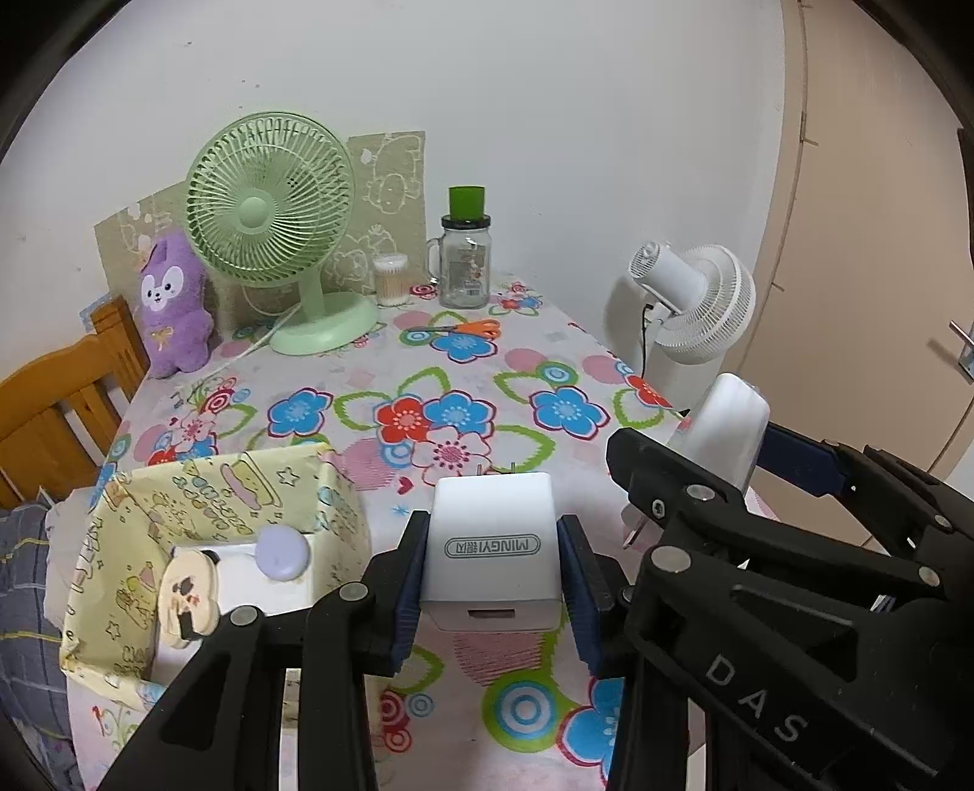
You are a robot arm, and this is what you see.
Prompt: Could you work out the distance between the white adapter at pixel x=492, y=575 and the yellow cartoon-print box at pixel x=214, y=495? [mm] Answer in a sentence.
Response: Measured in 3D, the distance from the white adapter at pixel x=492, y=575 to the yellow cartoon-print box at pixel x=214, y=495 is 215 mm.

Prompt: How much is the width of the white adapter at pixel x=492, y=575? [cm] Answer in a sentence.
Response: The width of the white adapter at pixel x=492, y=575 is 3.7 cm.

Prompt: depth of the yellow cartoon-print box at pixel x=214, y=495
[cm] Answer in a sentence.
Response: Relative to the camera, the yellow cartoon-print box at pixel x=214, y=495 sits at a depth of 20.0 cm.

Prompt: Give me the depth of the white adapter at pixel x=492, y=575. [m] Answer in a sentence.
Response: Seen from the camera, the white adapter at pixel x=492, y=575 lies at a depth of 0.094 m.

